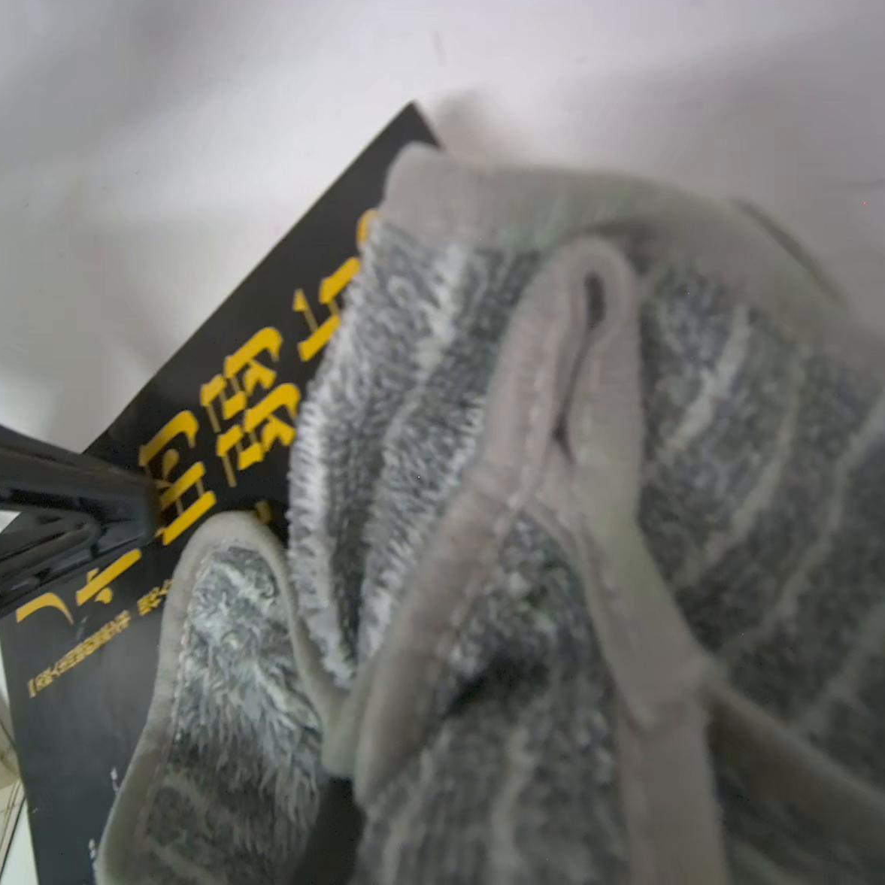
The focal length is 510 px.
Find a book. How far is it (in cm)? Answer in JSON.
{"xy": [206, 425], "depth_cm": 13.2}
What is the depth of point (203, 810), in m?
0.11
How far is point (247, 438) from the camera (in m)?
0.12
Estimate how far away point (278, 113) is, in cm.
14.0
